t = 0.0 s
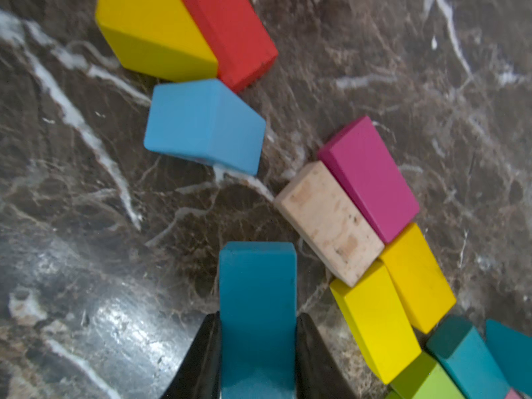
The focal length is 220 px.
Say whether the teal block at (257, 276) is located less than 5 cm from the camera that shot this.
no

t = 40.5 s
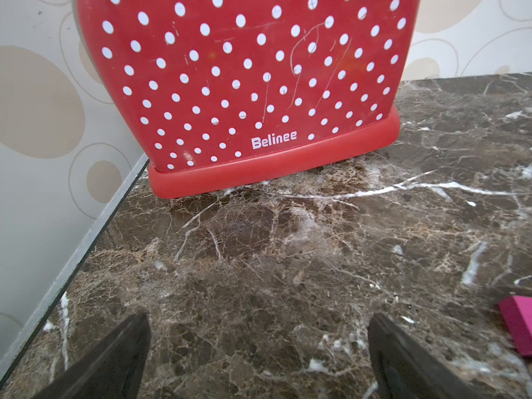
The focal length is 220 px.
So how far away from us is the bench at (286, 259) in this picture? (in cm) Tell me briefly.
Roughly 19.3 cm from the viewpoint.

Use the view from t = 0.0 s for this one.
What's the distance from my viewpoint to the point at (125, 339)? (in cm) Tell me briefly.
10.4 cm from the camera.

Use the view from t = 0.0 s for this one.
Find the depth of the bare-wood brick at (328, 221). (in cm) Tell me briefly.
About 11.5 cm.

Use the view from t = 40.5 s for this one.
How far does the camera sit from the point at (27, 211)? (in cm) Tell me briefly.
It's 22.8 cm away.

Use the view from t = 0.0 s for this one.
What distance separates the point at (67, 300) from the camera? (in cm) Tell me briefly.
Close to 9.7 cm.

